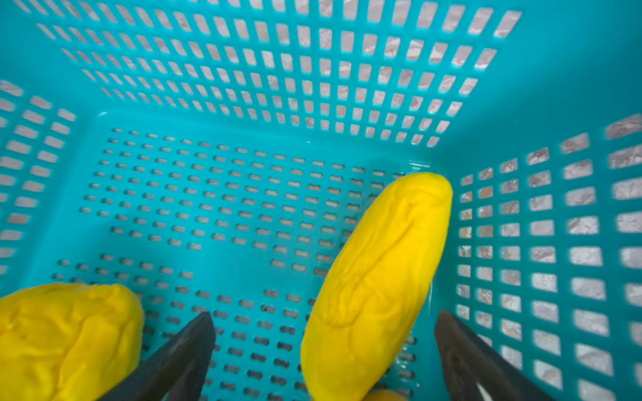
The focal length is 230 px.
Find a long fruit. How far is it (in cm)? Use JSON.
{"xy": [378, 271], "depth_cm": 10.9}
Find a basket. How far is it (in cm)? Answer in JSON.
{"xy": [520, 87], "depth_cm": 10.5}
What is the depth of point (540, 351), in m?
0.092
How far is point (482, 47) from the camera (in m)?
0.099
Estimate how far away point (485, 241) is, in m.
0.124
